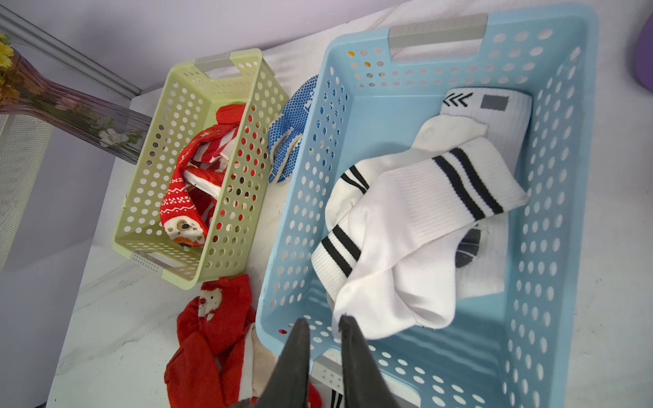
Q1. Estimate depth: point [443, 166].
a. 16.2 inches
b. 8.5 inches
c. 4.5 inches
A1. b. 8.5 inches

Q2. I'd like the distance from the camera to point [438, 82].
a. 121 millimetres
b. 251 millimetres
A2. b. 251 millimetres

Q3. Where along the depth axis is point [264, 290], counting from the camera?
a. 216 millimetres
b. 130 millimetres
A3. a. 216 millimetres

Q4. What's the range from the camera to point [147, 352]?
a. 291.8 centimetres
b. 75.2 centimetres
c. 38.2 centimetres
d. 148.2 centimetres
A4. c. 38.2 centimetres

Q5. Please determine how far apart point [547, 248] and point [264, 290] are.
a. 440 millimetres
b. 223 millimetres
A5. b. 223 millimetres

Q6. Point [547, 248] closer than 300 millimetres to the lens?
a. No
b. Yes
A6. b. Yes

